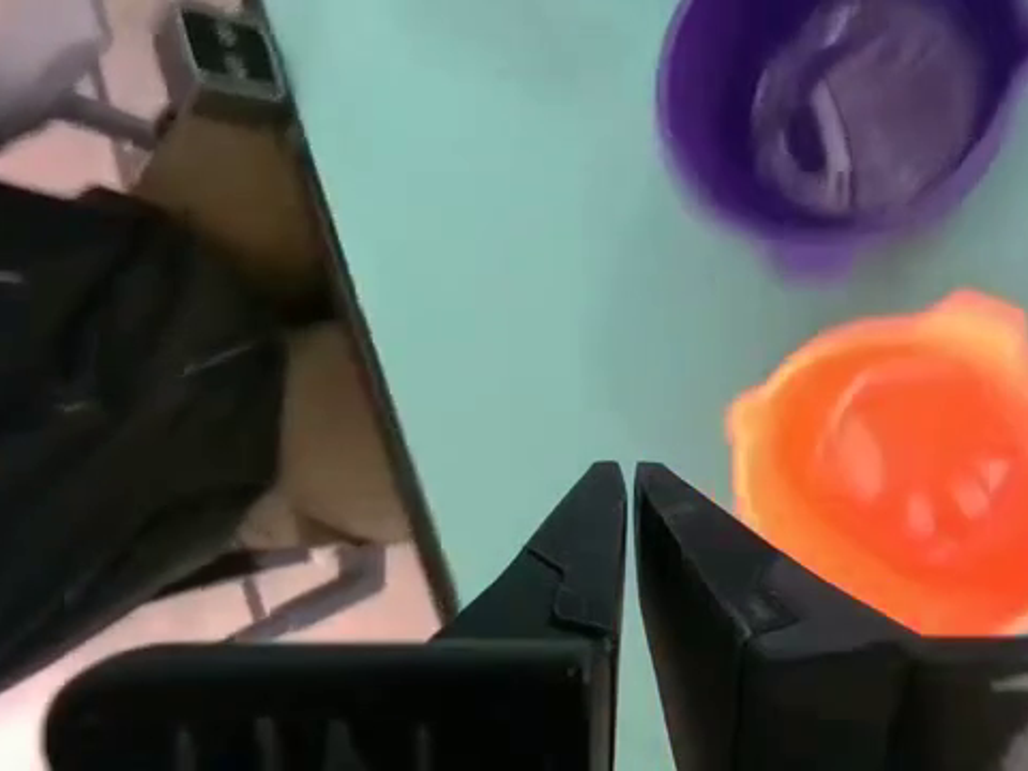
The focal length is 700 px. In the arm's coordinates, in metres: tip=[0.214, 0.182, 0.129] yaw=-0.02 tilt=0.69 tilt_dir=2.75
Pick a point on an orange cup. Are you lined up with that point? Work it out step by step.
Orange cup: pixel (917, 457)
Going straight down, the gripper lands at: (859, 402)
Gap right in the picture: about 0.016 m
Gap up in the picture: about -0.016 m
Picture right, in the arm's axes = (cos(yaw), sin(yaw)) = (cos(-0.02), sin(-0.02)) = (1.000, -0.020)
Picture up, in the arm's axes = (-sin(yaw), cos(yaw)) = (0.020, 1.000)
Move = gap right * picture right + gap up * picture up = 0.016 * (1.000, -0.020) + (-0.016) * (0.020, 1.000) = (0.016, -0.016) m
New position = tip + move = (0.214, 0.182) + (0.016, -0.016) = (0.230, 0.166) m
Length of the move = sqrt(0.016^2 + (-0.016)^2) = 0.023 m
Lined up (within 0.02 m)? 0.023 >= 0.02, so no
